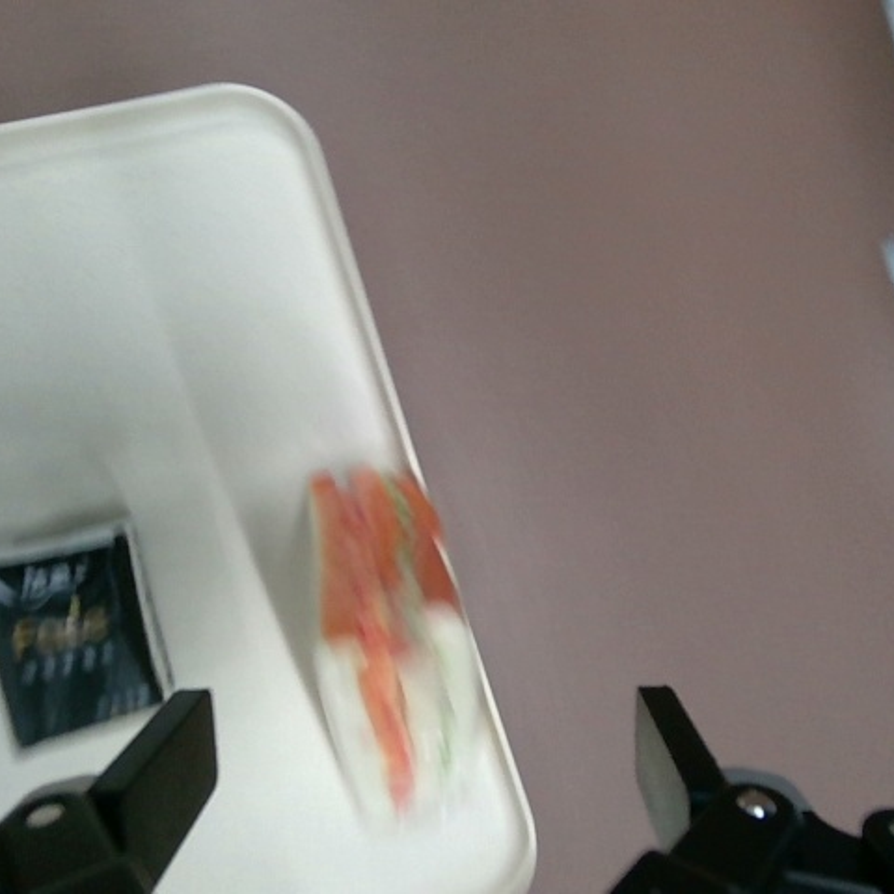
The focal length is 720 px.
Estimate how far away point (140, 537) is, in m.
0.300
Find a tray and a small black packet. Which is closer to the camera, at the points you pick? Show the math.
Tray: at (97, 317), depth ≈ 29.9 cm
Small black packet: at (67, 630), depth ≈ 26.6 cm
Compare the depths: 26.6 < 29.9
Closer to the camera: small black packet
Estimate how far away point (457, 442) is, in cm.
33.7
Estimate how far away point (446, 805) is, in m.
0.326
